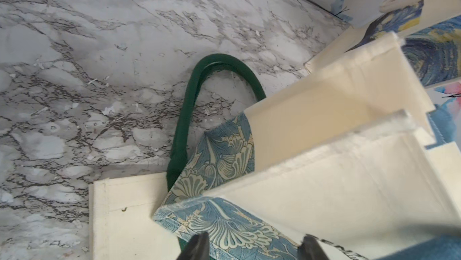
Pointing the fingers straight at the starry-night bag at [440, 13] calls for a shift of 0.29 metres right and 0.06 metres up.
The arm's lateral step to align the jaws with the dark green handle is 0.05 metres left.
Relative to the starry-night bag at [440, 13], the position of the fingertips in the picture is lower.
